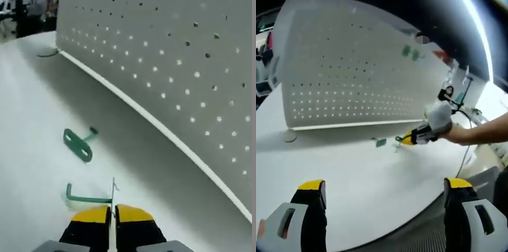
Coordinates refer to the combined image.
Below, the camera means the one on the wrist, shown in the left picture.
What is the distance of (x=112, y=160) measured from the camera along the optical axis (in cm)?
16.8

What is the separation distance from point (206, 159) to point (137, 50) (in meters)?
0.176

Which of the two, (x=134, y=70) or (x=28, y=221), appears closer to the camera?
(x=28, y=221)

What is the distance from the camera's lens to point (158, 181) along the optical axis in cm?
16.4

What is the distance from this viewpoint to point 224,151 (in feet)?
0.528

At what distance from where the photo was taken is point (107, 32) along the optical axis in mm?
207

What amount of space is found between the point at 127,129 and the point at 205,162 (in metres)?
0.121

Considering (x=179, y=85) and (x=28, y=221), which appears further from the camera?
(x=179, y=85)

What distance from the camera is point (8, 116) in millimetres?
166

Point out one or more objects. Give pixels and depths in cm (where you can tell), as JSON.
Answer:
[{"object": "green hook", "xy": [90, 199]}, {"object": "flat green mounting plate", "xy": [78, 144], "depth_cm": 15.1}]

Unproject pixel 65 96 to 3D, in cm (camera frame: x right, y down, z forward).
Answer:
(-9.4, -4.8, 22.1)

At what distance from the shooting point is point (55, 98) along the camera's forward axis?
0.212 m

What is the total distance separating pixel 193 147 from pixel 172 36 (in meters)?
0.146

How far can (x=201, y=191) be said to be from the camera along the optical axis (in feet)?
0.553

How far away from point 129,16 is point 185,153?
0.210m

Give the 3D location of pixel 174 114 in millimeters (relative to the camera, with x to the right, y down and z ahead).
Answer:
(66, -15, 197)

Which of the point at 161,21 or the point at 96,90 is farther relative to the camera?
the point at 96,90

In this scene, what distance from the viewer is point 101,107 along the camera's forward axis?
0.224 meters
